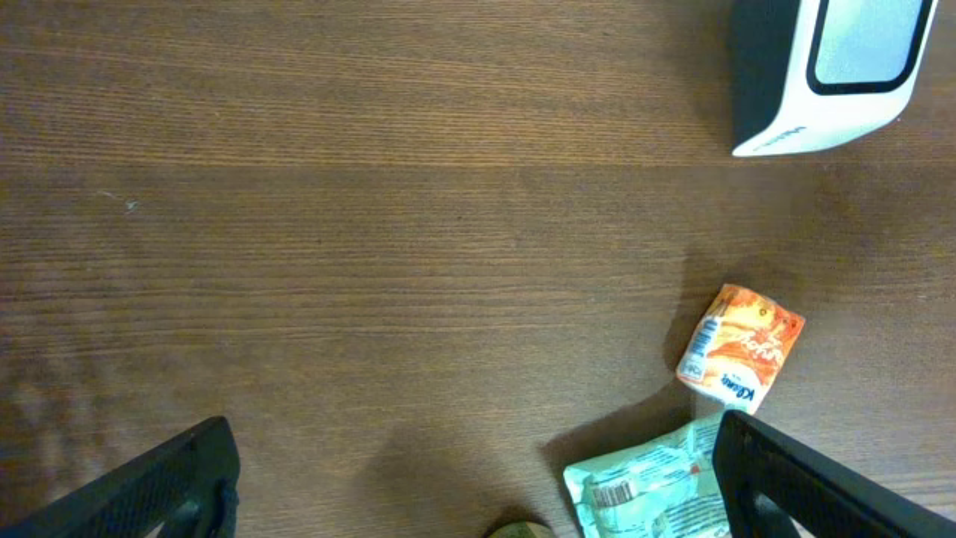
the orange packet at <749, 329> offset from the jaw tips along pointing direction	0.20 m.
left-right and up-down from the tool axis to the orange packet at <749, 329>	Right by 0.18 m and down by 0.10 m.
